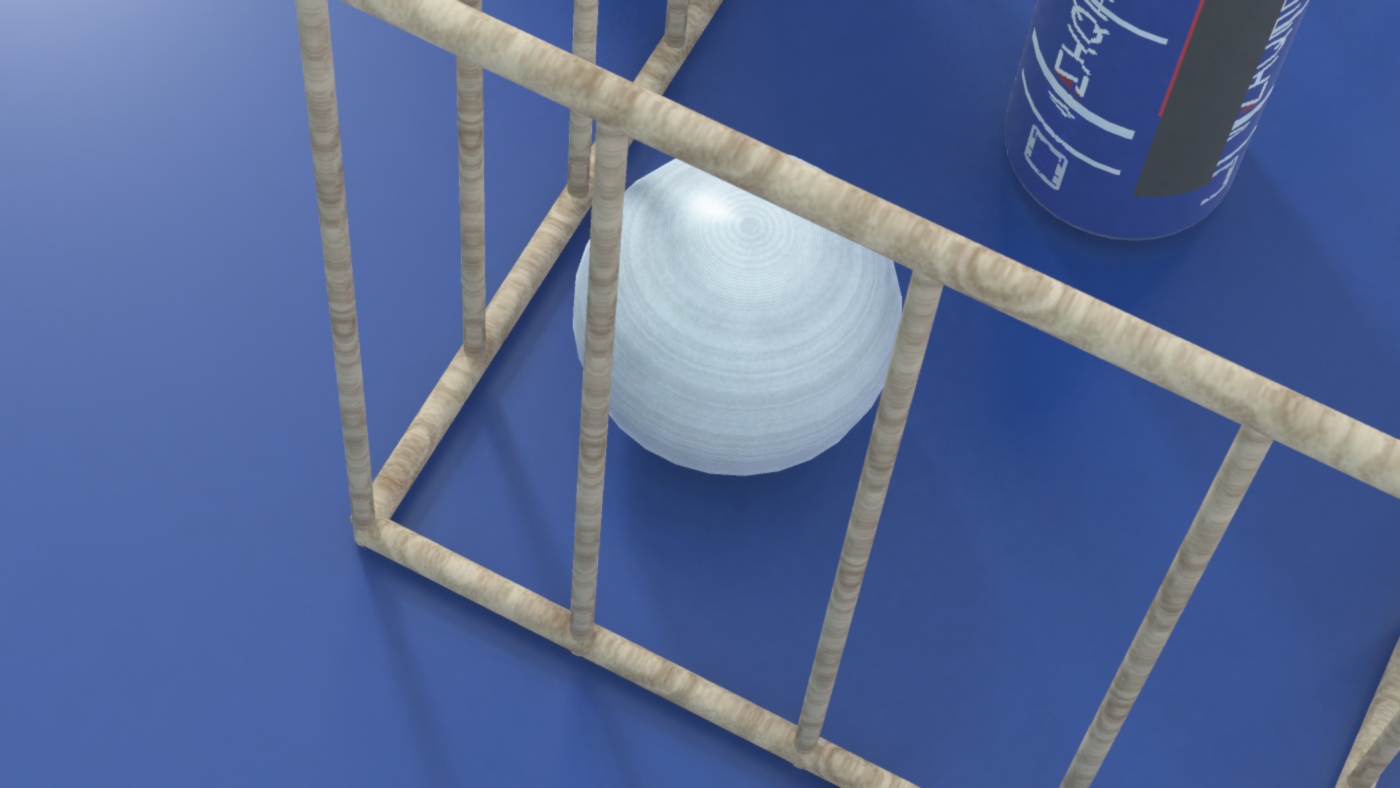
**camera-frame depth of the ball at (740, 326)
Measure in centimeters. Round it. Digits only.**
53

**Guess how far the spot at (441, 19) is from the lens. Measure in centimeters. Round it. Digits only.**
40

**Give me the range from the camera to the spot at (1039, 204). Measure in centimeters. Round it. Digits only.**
62

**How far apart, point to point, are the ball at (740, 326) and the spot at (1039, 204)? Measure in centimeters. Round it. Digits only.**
11

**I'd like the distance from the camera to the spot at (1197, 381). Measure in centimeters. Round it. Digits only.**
38

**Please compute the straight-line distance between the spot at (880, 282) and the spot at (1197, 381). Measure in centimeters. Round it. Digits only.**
18

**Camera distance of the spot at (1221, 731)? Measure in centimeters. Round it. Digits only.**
57

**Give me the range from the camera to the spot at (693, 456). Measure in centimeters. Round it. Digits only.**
55

